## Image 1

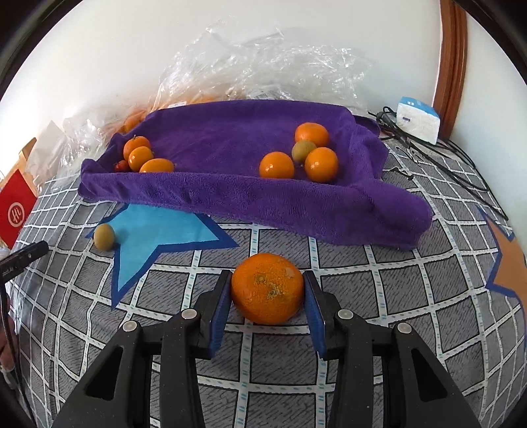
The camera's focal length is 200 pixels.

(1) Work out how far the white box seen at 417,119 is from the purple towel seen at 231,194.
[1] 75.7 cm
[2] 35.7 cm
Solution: 2
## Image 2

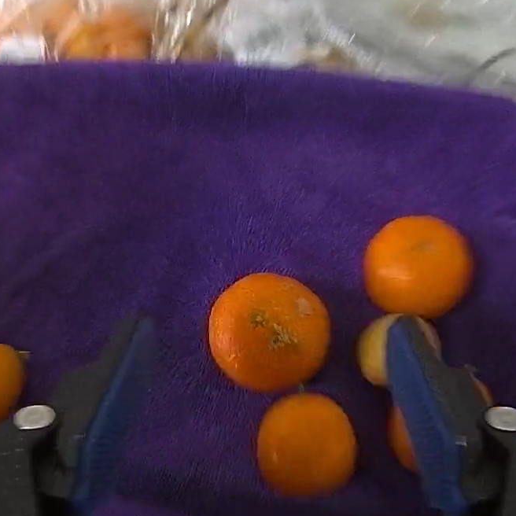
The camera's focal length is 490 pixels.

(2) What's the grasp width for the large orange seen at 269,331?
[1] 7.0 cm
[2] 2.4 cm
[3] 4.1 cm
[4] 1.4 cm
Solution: 3
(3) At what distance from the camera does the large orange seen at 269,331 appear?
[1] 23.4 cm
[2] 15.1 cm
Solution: 2
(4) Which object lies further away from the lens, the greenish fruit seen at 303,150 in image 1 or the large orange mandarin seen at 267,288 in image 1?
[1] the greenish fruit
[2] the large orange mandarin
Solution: 1
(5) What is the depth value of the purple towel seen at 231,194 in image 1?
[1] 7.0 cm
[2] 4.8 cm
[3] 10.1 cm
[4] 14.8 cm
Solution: 4
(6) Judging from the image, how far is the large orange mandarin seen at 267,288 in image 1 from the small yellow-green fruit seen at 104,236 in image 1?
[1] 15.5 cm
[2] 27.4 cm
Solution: 1
